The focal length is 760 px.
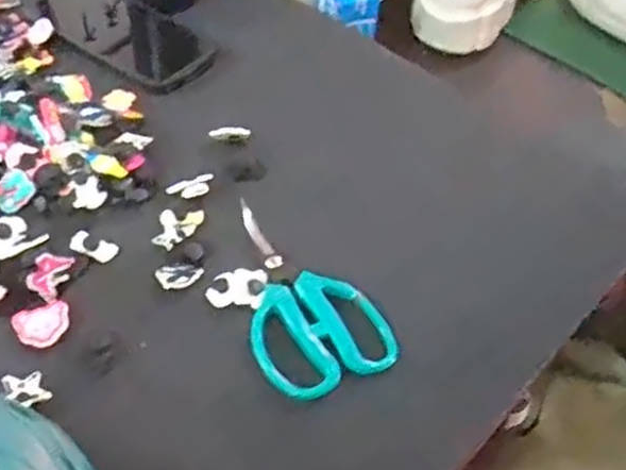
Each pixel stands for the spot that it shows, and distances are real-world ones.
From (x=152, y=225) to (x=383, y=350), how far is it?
17.8 centimetres

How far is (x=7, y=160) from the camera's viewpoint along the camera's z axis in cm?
53.9

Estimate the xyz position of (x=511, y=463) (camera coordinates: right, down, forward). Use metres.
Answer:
(0.263, 0.302, 0.978)

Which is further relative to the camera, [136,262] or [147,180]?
[147,180]

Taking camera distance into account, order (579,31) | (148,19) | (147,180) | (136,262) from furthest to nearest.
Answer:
(579,31) > (148,19) > (147,180) > (136,262)

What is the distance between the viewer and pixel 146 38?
0.72 m

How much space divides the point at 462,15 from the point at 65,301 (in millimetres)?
561

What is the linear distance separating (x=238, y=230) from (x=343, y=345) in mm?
117

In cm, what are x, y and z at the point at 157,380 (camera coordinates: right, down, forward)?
(-9.1, 8.6, 44.7)

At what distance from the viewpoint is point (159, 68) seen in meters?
0.73

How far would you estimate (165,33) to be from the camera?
0.71m

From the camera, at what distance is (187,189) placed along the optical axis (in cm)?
54.7

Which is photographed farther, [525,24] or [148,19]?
[525,24]

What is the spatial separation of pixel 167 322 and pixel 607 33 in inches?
27.20

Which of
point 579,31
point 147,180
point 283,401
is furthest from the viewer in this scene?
point 579,31

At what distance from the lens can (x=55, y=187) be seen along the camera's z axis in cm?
53.6

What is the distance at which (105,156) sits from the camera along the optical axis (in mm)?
550

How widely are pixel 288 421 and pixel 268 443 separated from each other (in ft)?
0.06

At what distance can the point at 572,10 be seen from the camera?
95.8 cm

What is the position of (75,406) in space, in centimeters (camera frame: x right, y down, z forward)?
(-13.5, 9.8, 43.5)

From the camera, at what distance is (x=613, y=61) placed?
933mm

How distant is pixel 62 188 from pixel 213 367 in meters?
0.18

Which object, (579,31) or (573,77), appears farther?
(579,31)
